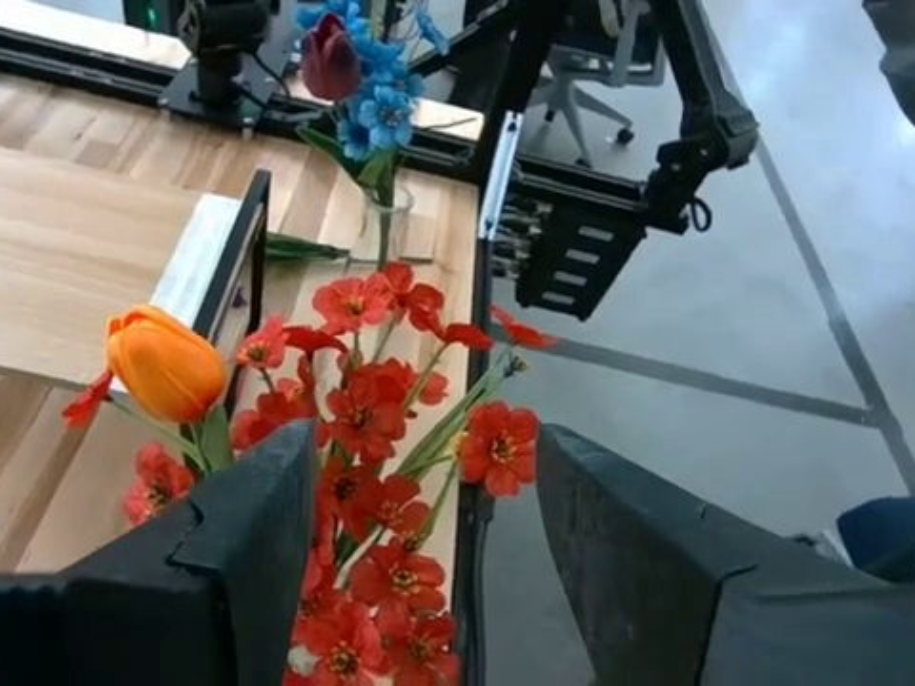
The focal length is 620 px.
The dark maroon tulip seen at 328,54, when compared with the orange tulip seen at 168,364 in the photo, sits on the right.
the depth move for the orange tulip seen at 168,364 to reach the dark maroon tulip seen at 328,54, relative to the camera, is farther
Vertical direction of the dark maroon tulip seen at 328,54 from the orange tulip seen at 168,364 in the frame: up
